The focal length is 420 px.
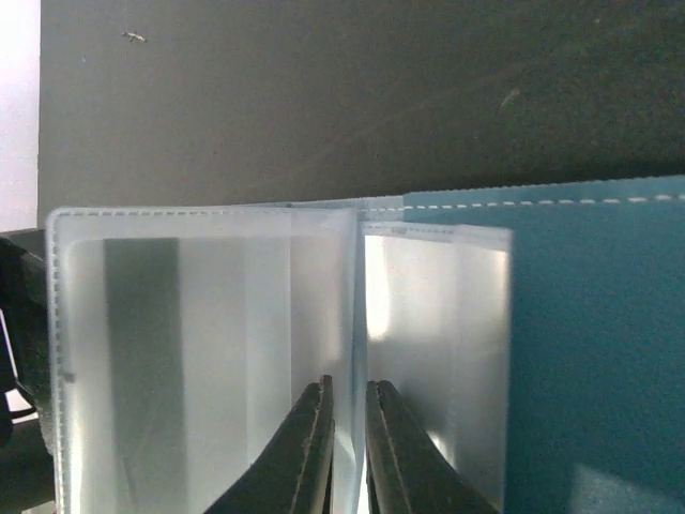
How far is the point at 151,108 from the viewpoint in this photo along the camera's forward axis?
20.9 centimetres

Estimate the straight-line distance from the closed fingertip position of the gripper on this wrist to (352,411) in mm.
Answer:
5

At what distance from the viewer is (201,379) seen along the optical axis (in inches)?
3.72

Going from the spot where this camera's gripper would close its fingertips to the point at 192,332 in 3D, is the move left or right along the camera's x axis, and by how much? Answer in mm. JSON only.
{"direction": "left", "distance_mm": 35}

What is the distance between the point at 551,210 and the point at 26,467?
365 mm

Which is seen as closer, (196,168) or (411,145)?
(411,145)

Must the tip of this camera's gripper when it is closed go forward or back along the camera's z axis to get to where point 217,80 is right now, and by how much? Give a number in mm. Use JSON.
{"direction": "forward", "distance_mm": 62}

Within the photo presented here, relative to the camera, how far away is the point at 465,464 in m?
0.081

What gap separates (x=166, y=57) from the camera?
194mm

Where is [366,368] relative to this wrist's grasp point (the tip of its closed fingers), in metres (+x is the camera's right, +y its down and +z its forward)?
(0.004, -0.007, 0.004)

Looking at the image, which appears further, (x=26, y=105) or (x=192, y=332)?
(x=26, y=105)

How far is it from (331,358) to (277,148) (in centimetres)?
6.8

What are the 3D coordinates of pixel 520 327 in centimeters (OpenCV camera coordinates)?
(3.2, 1.2, 7.3)

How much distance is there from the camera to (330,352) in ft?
0.326

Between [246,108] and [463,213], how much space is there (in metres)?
0.095

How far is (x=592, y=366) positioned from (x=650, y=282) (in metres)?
0.016

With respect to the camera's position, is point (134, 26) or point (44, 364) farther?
point (134, 26)

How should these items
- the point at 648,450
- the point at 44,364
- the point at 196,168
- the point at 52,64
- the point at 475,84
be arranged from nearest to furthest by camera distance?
the point at 648,450
the point at 475,84
the point at 44,364
the point at 196,168
the point at 52,64

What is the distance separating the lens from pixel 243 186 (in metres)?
0.146

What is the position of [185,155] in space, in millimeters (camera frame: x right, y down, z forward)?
(-66, -44, 180)

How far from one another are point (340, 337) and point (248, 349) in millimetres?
22

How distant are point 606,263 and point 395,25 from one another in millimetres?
69

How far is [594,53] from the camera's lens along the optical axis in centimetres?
6.7

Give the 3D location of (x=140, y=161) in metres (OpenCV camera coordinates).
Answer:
(-0.105, -0.052, 0.221)

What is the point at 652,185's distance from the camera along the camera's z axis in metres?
0.060

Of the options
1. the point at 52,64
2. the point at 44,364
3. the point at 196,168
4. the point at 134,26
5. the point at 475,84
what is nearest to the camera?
the point at 475,84

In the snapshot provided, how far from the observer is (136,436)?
0.089 m
